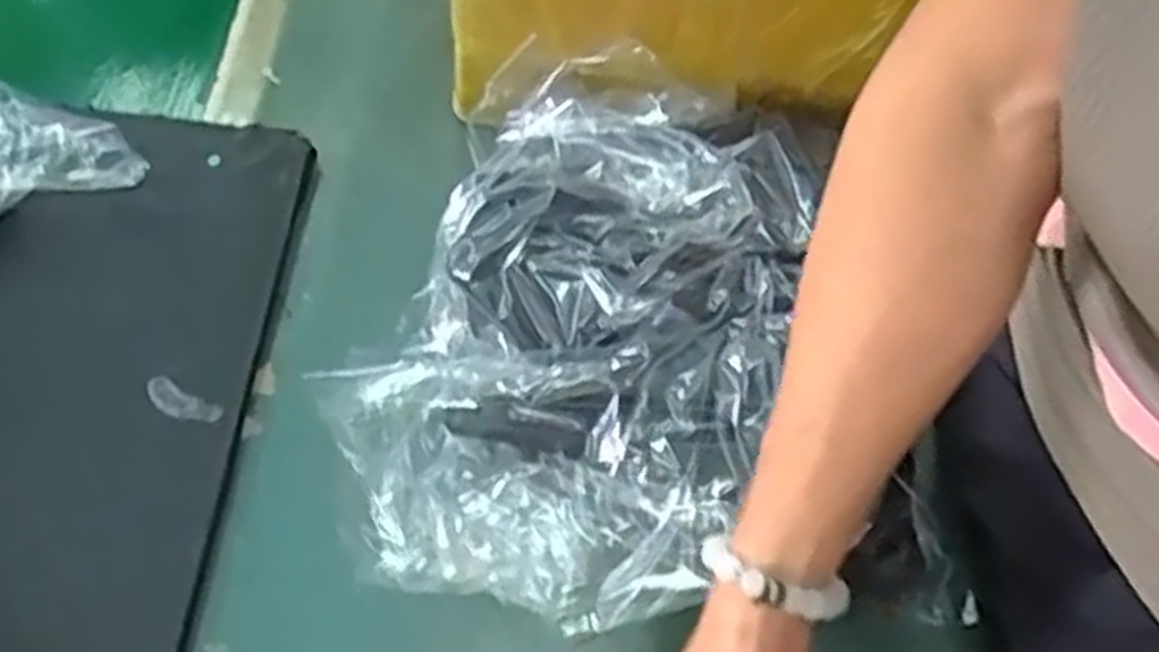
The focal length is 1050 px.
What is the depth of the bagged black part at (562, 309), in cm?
64.2
